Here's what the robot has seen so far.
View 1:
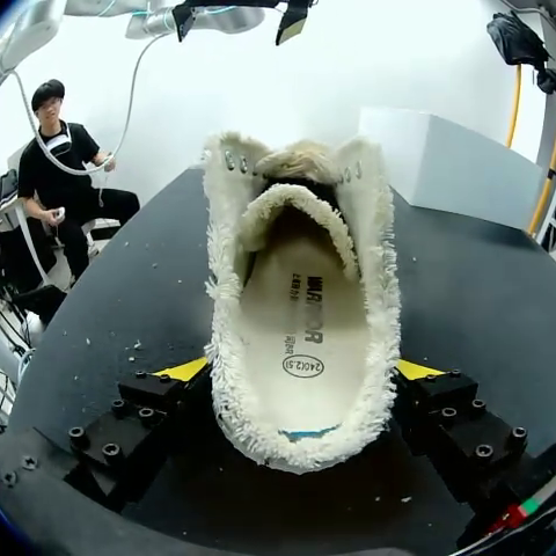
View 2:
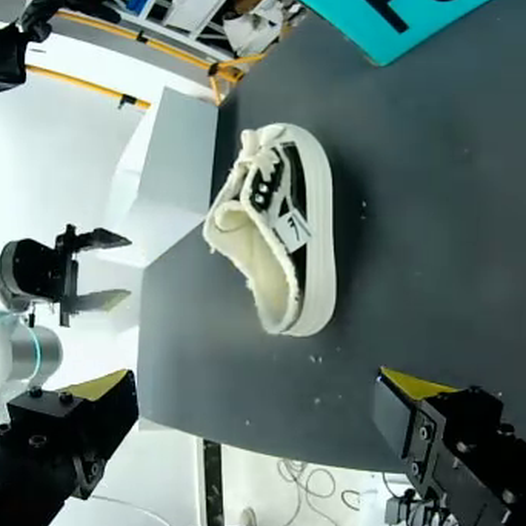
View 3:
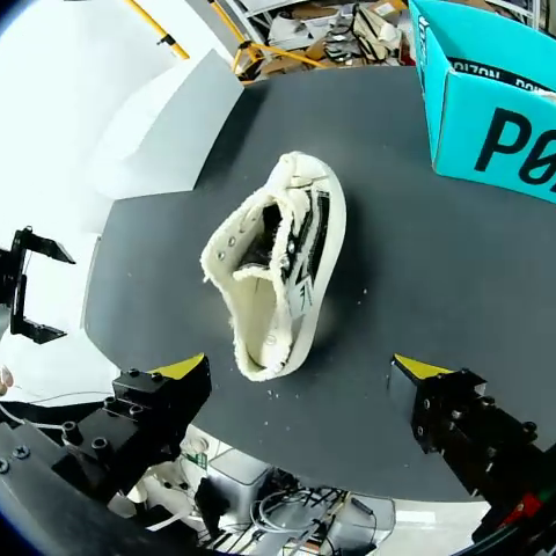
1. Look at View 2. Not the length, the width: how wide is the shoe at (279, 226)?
roughly 138 millimeters
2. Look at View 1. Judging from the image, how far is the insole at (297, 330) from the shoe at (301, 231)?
roughly 70 millimeters
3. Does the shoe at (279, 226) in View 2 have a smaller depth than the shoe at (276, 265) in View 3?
nope
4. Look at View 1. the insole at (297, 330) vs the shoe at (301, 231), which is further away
the shoe
